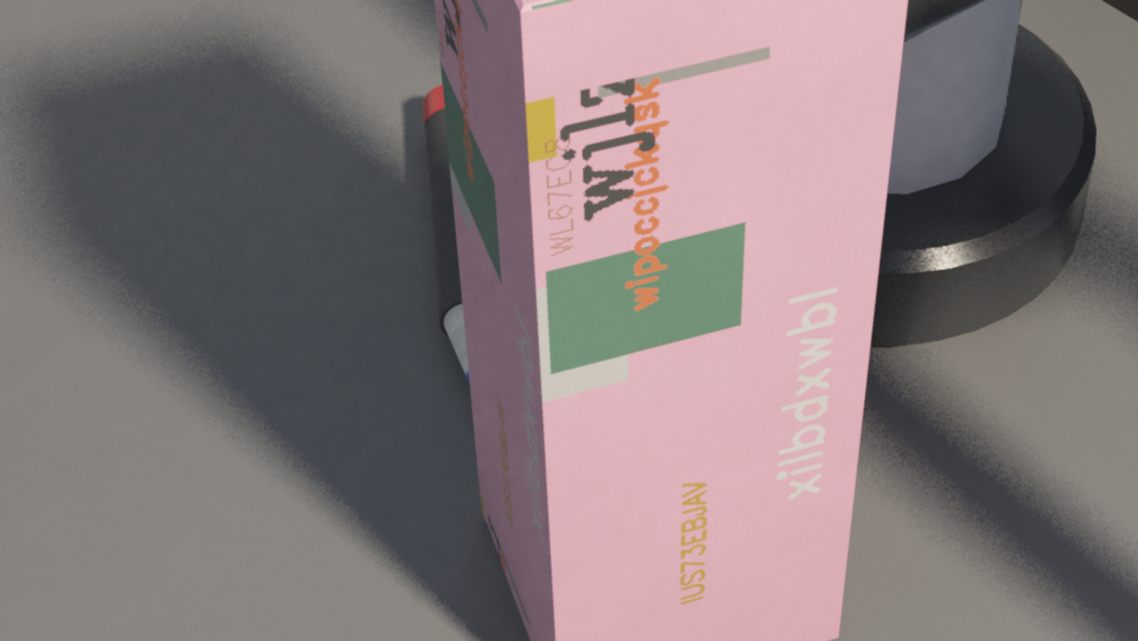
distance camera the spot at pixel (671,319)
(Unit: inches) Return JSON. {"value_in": 15.9}
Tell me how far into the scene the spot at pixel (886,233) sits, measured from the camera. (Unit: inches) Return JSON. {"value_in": 21.5}
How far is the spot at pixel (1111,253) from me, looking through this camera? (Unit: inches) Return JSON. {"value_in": 23.1}
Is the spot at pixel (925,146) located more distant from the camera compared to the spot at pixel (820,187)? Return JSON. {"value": true}
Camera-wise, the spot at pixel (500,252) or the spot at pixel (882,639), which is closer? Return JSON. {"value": "spot at pixel (500,252)"}
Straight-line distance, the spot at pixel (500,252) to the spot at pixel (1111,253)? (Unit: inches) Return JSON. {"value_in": 9.4}
